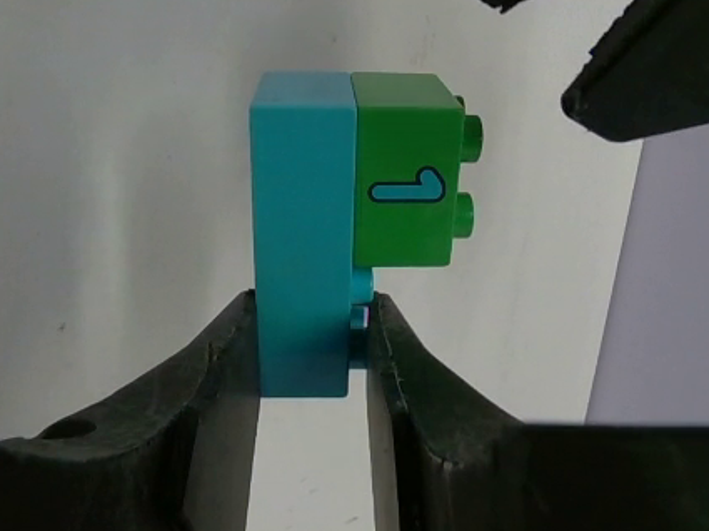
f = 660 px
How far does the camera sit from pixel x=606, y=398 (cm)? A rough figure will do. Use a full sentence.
The estimated depth of pixel x=606, y=398 from the camera is 63 centimeters.
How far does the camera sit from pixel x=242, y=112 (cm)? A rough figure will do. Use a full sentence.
The estimated depth of pixel x=242, y=112 from the camera is 27 centimeters.
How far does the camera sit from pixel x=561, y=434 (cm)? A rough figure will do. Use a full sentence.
The estimated depth of pixel x=561, y=434 from the camera is 3 centimeters.
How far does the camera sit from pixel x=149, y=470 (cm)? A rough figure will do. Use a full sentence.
The estimated depth of pixel x=149, y=470 from the camera is 6 centimeters.
